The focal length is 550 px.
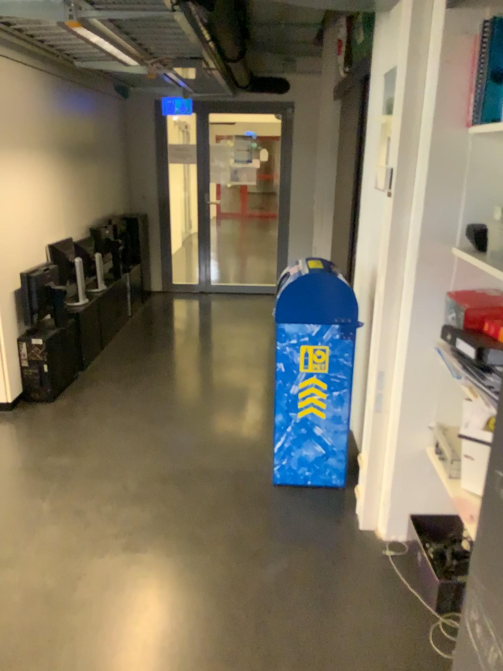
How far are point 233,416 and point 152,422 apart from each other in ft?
1.64

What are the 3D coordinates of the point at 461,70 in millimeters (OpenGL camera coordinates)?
(669, 817, -1742)

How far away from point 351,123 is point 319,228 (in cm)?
114

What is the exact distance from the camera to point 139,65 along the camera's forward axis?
3371 millimetres

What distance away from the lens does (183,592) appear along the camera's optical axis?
2045mm

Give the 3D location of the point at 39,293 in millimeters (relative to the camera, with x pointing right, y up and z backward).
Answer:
(-1383, 226, -3592)

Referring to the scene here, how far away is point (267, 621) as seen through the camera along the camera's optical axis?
1.93 m

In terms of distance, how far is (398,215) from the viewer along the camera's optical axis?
2.13 m

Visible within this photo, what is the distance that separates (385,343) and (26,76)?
2793 millimetres

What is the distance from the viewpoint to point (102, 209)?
16.4 feet

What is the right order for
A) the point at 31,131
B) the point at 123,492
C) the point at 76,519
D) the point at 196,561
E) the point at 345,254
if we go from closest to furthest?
the point at 196,561 < the point at 76,519 < the point at 123,492 < the point at 31,131 < the point at 345,254

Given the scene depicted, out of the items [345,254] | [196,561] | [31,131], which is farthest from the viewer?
[345,254]

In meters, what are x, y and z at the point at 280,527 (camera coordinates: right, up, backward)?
(0.13, -0.88, -2.42)

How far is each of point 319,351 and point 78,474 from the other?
1.38m

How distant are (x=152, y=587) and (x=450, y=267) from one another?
5.31 ft

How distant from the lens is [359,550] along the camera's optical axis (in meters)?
2.27

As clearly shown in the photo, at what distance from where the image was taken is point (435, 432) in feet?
6.79

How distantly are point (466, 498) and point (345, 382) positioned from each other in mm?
818

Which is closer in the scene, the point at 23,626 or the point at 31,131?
the point at 23,626

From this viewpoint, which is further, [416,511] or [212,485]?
[212,485]

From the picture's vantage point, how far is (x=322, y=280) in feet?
7.93

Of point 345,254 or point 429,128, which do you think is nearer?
point 429,128

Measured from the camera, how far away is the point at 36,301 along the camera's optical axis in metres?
3.58
